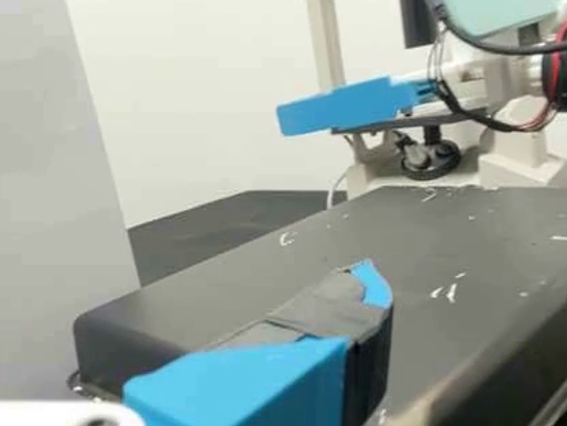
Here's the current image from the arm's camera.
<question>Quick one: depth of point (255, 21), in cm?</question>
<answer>Somewhere near 120.7cm.</answer>
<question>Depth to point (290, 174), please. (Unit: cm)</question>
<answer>I'd say 126.7cm.</answer>
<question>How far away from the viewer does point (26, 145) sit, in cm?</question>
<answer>It's roughly 40.4cm from the lens.</answer>
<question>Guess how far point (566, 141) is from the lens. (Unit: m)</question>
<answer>Depth: 0.783m.</answer>
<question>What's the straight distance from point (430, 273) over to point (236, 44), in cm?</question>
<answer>Just about 98.3cm.</answer>
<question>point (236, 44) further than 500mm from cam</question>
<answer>yes</answer>
